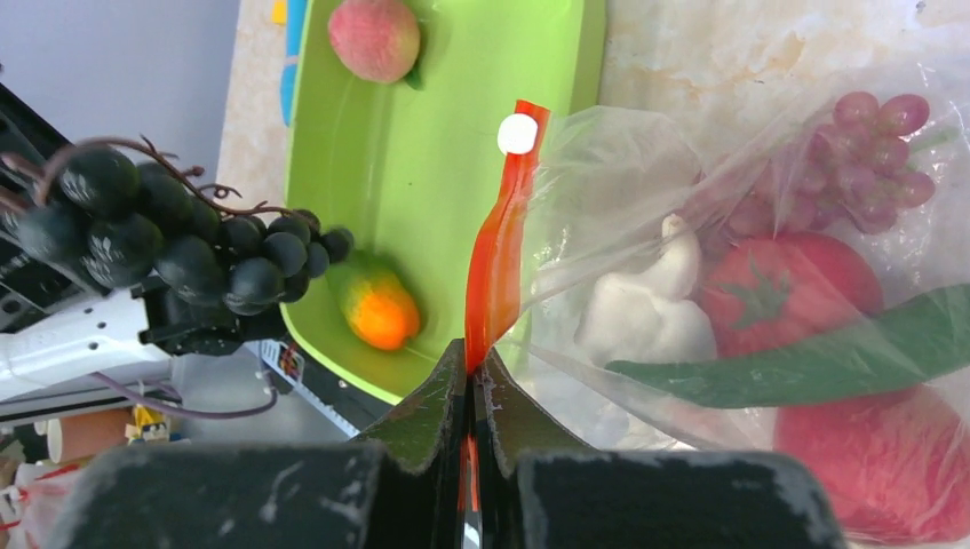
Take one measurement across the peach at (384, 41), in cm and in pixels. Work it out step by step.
Real size: about 7.4 cm
Edges: (331, 41), (419, 41)
Size in the image = 419 - 331 = 88 px
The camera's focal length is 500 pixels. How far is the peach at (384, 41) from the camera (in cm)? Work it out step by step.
Depth = focal length * real size / size in the image = 500 * 7.4 / 88 = 42.0 cm
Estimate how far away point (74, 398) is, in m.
0.789
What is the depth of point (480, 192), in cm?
41.1
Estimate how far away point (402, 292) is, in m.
0.435
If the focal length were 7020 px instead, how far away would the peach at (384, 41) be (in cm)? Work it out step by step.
Depth = focal length * real size / size in the image = 7020 * 7.4 / 88 = 590.3 cm
